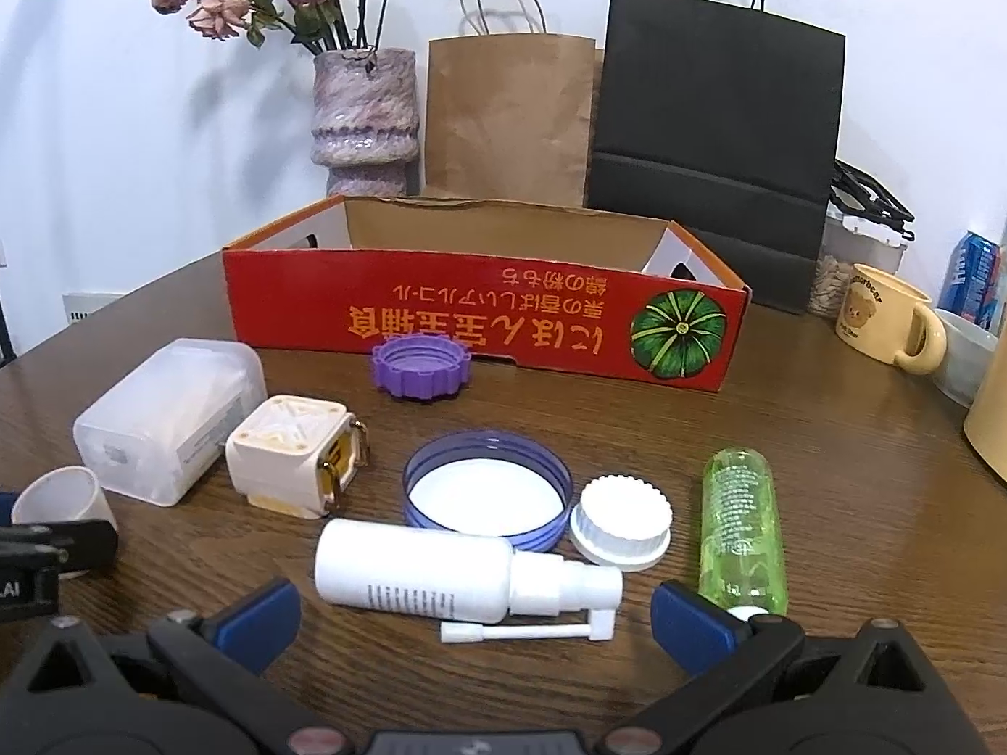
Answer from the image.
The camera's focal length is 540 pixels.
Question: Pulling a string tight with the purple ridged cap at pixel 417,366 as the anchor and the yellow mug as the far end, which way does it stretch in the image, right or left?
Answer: right

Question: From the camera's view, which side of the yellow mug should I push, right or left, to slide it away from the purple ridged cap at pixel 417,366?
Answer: left

